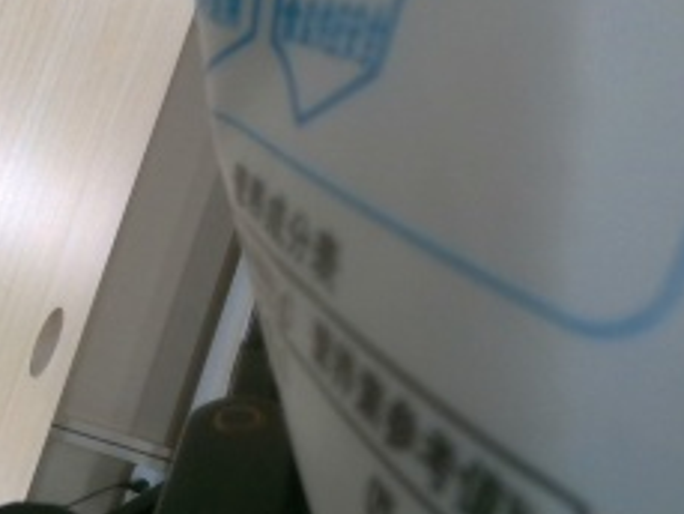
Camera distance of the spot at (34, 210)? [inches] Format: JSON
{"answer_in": 13}
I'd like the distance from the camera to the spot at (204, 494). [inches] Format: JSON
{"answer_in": 3}
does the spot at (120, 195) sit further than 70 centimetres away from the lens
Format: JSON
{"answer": false}
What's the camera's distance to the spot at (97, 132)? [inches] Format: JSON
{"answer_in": 16}
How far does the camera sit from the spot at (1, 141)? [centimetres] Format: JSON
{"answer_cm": 28}
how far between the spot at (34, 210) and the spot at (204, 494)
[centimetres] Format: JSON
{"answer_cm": 31}
